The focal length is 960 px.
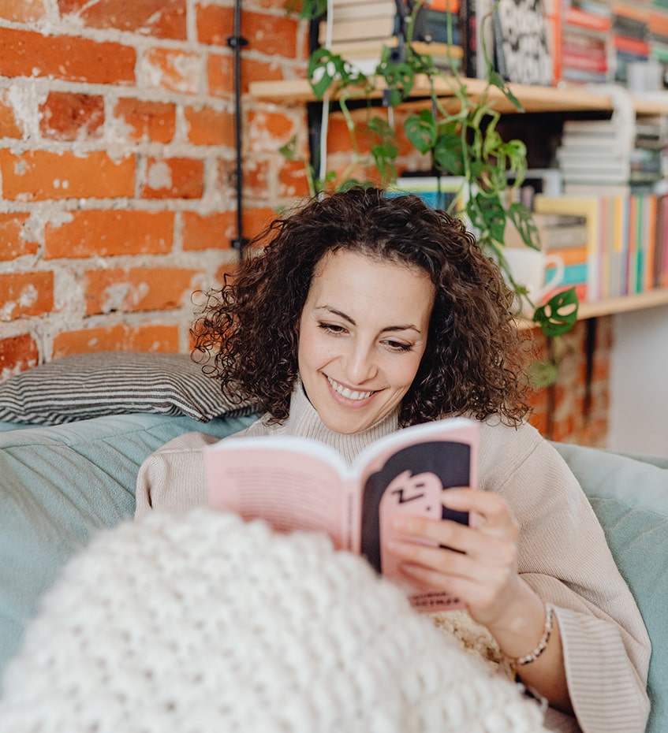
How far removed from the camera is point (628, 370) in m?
3.00

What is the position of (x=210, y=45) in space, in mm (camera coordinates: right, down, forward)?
(-224, -585, 1743)

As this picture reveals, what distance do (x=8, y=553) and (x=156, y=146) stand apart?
2.89 ft

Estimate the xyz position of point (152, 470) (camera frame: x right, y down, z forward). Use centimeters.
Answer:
(-23, 13, 120)

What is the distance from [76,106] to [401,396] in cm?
73

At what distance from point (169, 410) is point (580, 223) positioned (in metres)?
1.29

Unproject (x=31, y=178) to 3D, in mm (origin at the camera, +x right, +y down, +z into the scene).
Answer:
(-461, -287, 1463)

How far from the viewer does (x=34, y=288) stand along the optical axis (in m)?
1.49

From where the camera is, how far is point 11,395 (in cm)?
129

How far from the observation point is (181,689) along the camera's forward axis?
656mm

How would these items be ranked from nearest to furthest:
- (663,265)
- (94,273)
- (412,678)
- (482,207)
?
(412,678), (94,273), (482,207), (663,265)

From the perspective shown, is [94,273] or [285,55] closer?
[94,273]

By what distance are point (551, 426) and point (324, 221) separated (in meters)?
1.77

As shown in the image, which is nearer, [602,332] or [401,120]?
[401,120]

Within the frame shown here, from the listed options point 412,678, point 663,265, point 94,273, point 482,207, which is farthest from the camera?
point 663,265

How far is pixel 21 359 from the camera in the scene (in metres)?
1.49

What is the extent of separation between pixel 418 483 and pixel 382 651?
161 millimetres

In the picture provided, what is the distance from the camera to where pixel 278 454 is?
78 cm

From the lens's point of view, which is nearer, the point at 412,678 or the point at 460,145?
the point at 412,678

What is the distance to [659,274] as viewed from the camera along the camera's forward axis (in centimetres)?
261

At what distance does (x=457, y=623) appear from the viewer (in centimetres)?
102

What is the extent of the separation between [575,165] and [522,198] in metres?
0.24

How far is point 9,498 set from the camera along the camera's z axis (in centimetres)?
103
